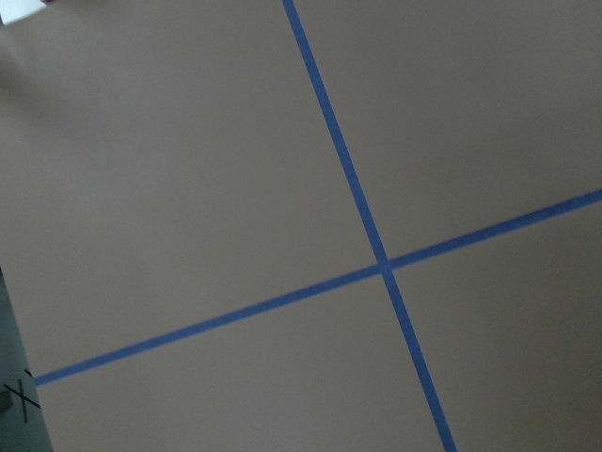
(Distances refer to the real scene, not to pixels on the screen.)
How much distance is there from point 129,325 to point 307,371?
0.595 ft

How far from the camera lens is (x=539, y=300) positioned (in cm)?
37.2

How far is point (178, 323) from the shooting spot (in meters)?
0.424

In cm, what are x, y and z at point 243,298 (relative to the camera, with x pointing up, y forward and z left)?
(-6.6, 41.4, 5.5)

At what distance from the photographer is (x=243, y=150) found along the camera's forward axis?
41.7 cm

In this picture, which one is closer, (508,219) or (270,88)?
(508,219)

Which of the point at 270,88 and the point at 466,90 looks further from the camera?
the point at 270,88

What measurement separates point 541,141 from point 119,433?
0.478 metres

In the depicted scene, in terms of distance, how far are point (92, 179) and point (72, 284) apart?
0.109 metres

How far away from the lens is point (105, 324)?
43.6cm

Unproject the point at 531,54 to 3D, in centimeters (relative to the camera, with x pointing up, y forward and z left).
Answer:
(15.1, 37.7, -19.9)

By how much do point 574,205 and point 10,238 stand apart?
542 mm

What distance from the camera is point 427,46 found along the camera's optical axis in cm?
39.1

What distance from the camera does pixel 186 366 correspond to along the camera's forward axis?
16.61 inches

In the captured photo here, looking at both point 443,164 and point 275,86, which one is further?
point 275,86

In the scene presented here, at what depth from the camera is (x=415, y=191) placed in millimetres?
390

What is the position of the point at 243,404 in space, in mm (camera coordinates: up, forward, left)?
(-166, 412, 55)

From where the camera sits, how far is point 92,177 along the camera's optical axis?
1.449 ft

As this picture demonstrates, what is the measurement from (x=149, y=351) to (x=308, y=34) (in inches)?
13.39

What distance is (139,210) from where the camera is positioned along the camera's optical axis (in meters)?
0.432

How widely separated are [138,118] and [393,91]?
0.815 feet
